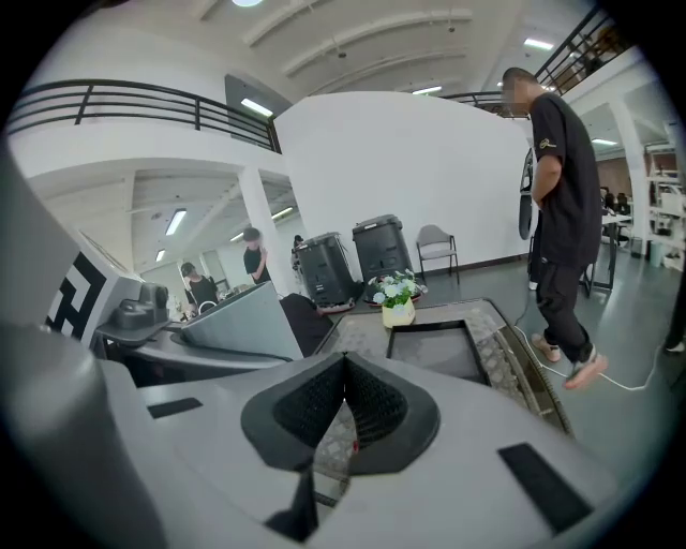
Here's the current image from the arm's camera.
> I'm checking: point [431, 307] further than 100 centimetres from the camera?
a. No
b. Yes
a. No
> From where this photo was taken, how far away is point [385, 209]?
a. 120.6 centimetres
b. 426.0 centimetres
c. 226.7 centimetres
c. 226.7 centimetres
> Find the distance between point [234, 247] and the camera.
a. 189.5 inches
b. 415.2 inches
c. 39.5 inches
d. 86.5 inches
a. 189.5 inches
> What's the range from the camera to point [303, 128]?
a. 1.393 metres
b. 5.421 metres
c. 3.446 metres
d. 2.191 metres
d. 2.191 metres
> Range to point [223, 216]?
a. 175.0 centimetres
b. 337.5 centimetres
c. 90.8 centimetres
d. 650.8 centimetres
b. 337.5 centimetres
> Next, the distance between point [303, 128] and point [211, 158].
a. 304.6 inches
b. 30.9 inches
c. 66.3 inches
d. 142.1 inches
c. 66.3 inches
